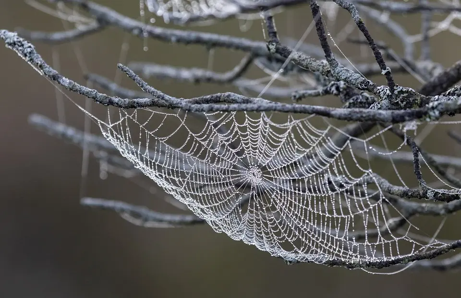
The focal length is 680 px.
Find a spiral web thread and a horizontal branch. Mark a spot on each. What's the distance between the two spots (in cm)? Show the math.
Spiral web thread: pixel (268, 183), depth ≈ 59.1 cm
Horizontal branch: pixel (142, 214), depth ≈ 59.5 cm
Gap across the image ≈ 11.4 cm
Depth gap = 59.5 - 59.1 = 0.4 cm
Total distance = √(gap across the image² + depth gap²) = √(11.4² + 0.4²) = 11.4 cm
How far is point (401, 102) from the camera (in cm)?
40.2
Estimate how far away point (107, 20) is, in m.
0.624
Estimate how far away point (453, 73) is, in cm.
48.7
